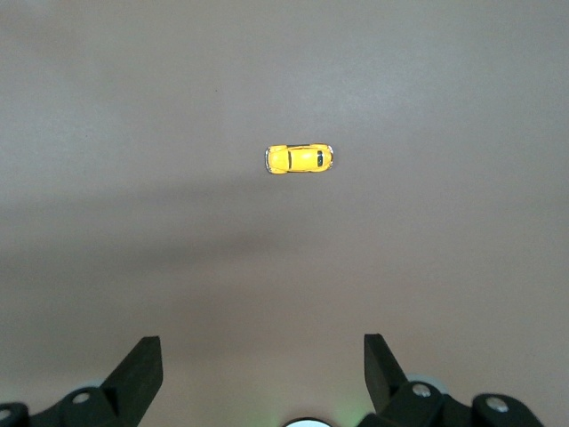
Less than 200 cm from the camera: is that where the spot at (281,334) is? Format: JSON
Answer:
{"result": true}
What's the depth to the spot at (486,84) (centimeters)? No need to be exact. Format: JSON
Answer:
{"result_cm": 57}
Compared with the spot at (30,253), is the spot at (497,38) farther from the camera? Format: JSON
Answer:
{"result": false}
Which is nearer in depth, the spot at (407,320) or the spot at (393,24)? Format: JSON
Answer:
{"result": "spot at (393,24)"}
